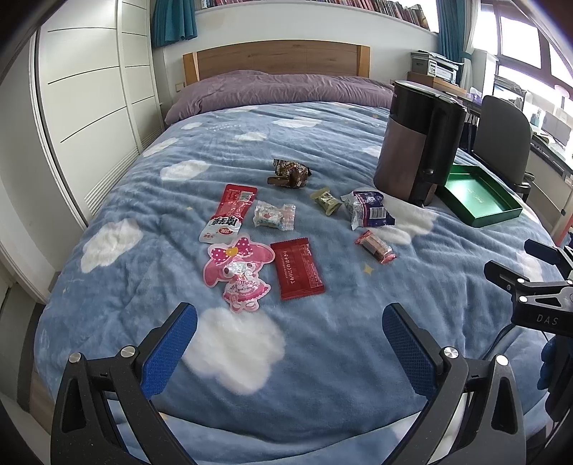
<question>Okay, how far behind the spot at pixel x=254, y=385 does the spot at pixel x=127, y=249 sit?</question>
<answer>0.142 m behind.</answer>
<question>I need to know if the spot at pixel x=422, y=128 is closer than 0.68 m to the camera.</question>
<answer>Yes</answer>
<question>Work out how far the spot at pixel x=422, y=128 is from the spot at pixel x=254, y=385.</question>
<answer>About 0.433 m apart.</answer>
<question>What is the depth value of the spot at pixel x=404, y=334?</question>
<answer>Estimated at 0.082 m.</answer>
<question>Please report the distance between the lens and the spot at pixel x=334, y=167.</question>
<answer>Looks like 0.457 m.</answer>
